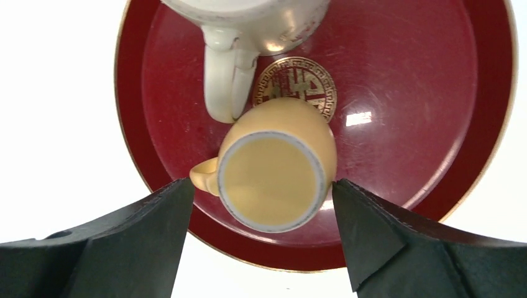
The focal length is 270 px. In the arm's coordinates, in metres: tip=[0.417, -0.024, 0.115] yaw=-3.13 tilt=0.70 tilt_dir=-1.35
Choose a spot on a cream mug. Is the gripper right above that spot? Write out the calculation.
Cream mug: at (271, 171)
Where the gripper would land: (261, 183)
Error right in the picture ≈ 0.007 m
Error up in the picture ≈ 0.011 m
Picture right, in the arm's axes = (cos(yaw), sin(yaw)) = (cos(-3.13), sin(-3.13)) = (-1.000, -0.012)
Picture up, in the arm's axes = (-sin(yaw), cos(yaw)) = (0.012, -1.000)
Move = error right × picture right + error up × picture up = 0.007 × (-1.000, -0.012) + 0.011 × (0.012, -1.000) = (-0.007, -0.011) m
Target = tip + move = (0.417, -0.024) + (-0.007, -0.011) = (0.410, -0.035) m
Distance to move = √((-0.007)² + (-0.011)²) = 0.013 m
Lined up (within 0.02 m)? 0.013 < 0.02, so yes
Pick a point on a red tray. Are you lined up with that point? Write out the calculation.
Red tray: at (414, 56)
Where the gripper would land: (261, 183)
Error right in the picture ≈ 0.103 m
Error up in the picture ≈ 0.079 m
Picture right, in the arm's axes = (cos(yaw), sin(yaw)) = (cos(-3.13), sin(-3.13)) = (-1.000, -0.012)
Picture up, in the arm's axes = (-sin(yaw), cos(yaw)) = (0.012, -1.000)
Move = error right × picture right + error up × picture up = 0.103 × (-1.000, -0.012) + 0.079 × (0.012, -1.000) = (-0.102, -0.080) m
Target = tip + move = (0.417, -0.024) + (-0.102, -0.080) = (0.315, -0.104) m
Distance to move = √((-0.102)² + (-0.080)²) = 0.130 m
Lined up (within 0.02 m)? 0.130 ≥ 0.02, so no
